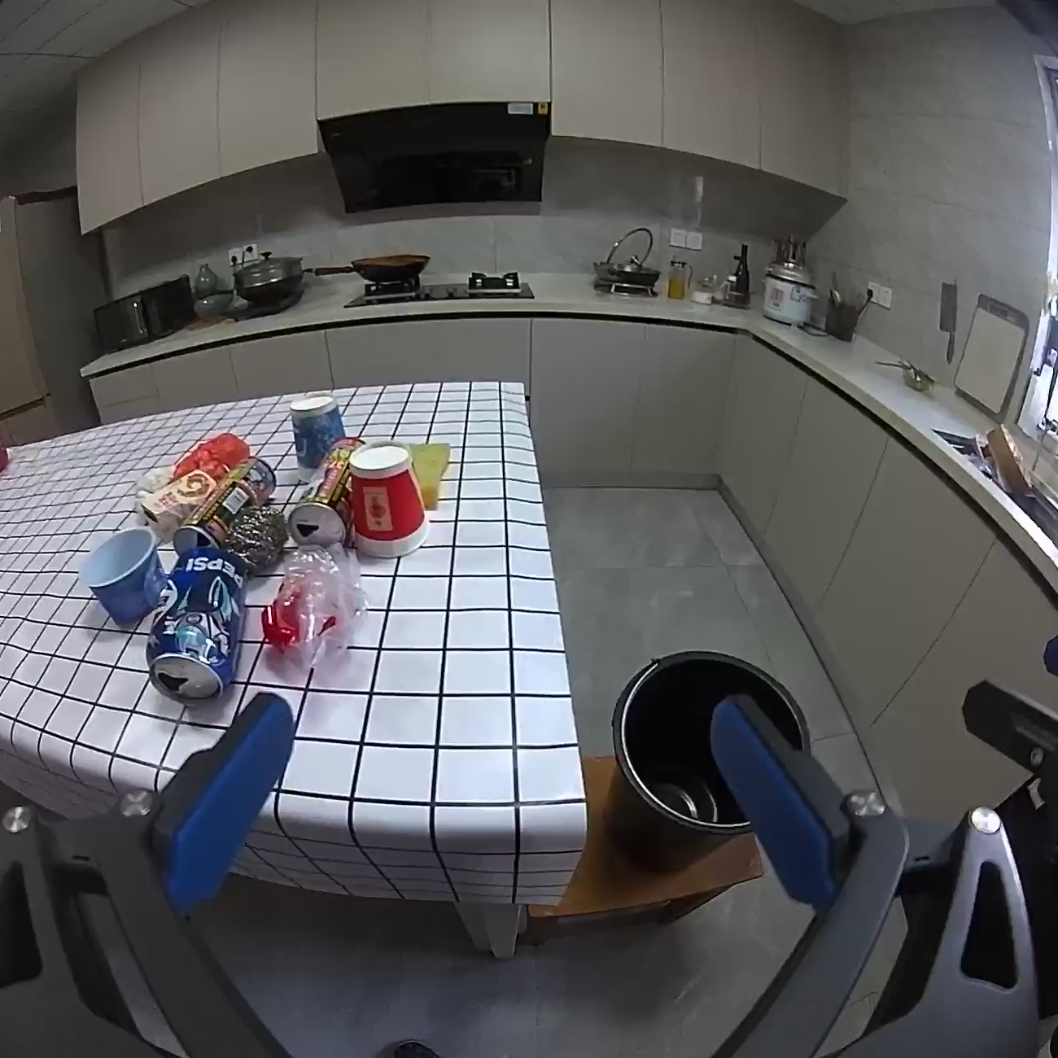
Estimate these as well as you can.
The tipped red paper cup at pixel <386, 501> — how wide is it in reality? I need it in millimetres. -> Roughly 60 mm.
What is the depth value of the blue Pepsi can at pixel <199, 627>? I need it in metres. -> I'd say 0.274 m.
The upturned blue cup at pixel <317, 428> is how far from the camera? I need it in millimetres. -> The depth is 490 mm.
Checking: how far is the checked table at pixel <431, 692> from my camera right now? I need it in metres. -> 0.308 m or so.
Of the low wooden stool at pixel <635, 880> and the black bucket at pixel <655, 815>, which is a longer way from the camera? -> The low wooden stool, it's more distant.
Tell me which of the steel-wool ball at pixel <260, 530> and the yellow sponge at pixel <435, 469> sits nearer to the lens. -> The steel-wool ball is closer to the camera.
